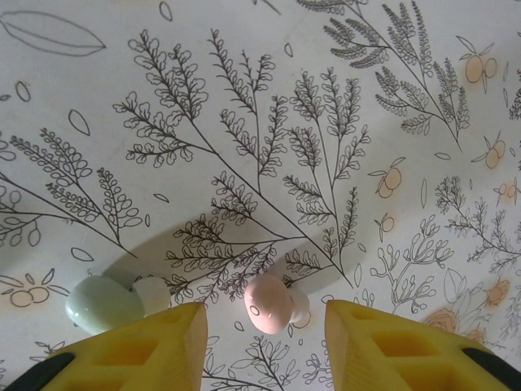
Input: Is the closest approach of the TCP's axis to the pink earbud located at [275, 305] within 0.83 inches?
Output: Yes
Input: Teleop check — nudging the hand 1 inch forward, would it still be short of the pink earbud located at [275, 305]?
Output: No
